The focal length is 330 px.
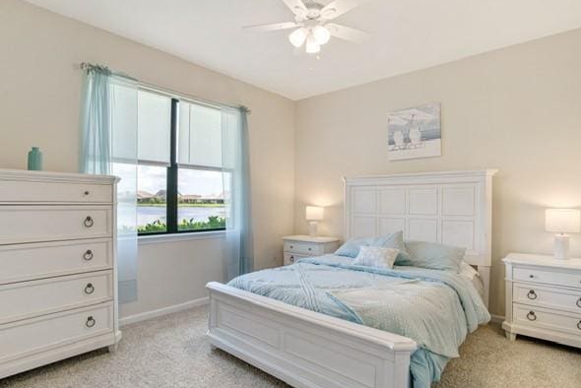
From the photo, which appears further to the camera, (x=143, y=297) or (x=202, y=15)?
(x=143, y=297)

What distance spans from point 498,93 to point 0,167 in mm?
4497

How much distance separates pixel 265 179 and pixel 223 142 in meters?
0.87

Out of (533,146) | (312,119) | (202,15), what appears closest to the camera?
(202,15)

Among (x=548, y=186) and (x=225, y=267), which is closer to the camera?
(x=548, y=186)

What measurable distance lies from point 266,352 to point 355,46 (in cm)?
288

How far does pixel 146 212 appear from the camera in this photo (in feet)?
11.1

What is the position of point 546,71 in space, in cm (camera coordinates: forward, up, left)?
(315, 116, -241)

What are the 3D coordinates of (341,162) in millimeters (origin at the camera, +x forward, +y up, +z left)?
(4572, 431, -701)

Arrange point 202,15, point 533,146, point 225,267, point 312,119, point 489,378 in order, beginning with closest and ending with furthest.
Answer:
point 489,378 → point 202,15 → point 533,146 → point 225,267 → point 312,119

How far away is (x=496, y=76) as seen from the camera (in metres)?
3.39

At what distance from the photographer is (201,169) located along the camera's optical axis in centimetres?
386

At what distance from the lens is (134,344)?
8.91 feet

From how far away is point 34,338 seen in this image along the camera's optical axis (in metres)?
2.16

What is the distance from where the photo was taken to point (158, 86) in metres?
3.36

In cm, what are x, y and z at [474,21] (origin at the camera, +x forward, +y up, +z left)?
(283, 148, -157)

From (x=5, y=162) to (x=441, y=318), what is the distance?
3.30 metres

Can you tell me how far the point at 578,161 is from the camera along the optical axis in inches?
118

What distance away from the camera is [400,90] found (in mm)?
4013

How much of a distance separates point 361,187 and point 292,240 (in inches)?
45.1

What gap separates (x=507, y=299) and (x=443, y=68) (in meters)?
2.47

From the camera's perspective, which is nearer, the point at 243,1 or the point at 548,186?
the point at 243,1

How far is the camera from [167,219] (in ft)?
11.7
